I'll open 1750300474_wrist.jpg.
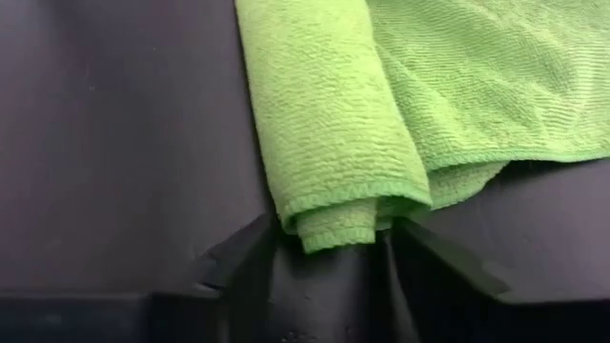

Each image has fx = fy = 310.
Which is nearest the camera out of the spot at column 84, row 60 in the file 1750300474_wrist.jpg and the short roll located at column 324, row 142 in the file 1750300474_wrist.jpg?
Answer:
the short roll located at column 324, row 142 in the file 1750300474_wrist.jpg
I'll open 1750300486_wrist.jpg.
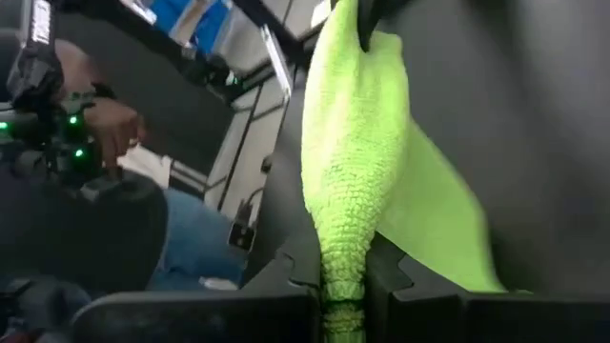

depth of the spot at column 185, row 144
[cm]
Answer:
274.9 centimetres
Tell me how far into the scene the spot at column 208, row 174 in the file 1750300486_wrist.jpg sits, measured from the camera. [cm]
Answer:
291.1 centimetres
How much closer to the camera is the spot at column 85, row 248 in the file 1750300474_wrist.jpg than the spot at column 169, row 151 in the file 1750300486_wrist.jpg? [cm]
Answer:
257.2 centimetres
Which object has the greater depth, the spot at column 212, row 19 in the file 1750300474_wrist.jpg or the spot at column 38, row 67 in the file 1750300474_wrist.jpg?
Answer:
the spot at column 212, row 19 in the file 1750300474_wrist.jpg
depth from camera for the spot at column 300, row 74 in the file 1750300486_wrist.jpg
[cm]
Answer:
67.4 centimetres
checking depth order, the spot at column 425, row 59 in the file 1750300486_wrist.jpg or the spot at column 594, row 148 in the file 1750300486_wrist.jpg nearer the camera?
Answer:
the spot at column 594, row 148 in the file 1750300486_wrist.jpg
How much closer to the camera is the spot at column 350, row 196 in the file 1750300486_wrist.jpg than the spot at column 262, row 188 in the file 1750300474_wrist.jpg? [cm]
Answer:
2.4 centimetres
